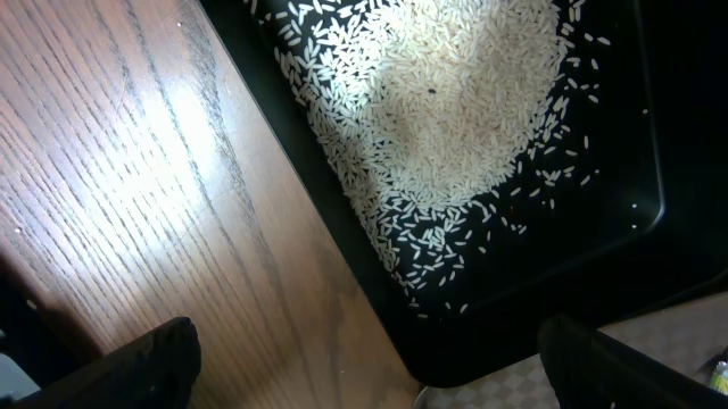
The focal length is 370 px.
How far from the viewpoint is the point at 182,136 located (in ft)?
0.584

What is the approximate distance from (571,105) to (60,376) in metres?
0.314

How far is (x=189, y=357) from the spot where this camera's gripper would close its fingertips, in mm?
46

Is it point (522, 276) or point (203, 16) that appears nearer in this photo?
point (203, 16)

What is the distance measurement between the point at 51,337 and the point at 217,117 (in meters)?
0.165

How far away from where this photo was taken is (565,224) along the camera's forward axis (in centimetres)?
21.4

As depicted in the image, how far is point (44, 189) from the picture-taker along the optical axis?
0.593 ft

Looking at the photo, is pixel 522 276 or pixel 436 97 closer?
pixel 436 97

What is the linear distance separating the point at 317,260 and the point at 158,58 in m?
0.126

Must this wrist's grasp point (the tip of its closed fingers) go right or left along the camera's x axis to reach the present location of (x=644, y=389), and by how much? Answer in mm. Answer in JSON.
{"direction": "right", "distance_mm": 46}

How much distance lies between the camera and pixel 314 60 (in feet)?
0.548

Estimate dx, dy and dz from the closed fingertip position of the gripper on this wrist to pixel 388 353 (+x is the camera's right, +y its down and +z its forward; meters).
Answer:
(0.015, 0.064, 0.147)

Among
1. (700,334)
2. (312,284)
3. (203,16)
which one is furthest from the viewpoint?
(700,334)

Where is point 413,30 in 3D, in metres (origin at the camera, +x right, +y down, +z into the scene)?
(0.021, -0.079, 0.166)

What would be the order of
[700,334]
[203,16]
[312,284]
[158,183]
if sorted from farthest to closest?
[700,334], [312,284], [158,183], [203,16]

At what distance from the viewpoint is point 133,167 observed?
18.1cm

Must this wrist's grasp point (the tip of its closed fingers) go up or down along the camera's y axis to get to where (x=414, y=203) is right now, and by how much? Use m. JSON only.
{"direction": "up", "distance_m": 0.034}

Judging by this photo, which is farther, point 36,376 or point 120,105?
point 36,376

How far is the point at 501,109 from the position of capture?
0.184m

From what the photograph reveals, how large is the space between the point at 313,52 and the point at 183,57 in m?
0.058

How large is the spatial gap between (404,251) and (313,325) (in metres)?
0.075

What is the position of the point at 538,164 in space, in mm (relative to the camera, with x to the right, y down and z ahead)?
(92, -22, 198)

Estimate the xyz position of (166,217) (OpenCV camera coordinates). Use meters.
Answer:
(-0.105, 0.006, 0.193)

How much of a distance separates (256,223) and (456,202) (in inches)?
4.29

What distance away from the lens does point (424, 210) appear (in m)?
0.202

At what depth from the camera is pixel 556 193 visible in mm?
206

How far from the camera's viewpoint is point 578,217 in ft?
0.700
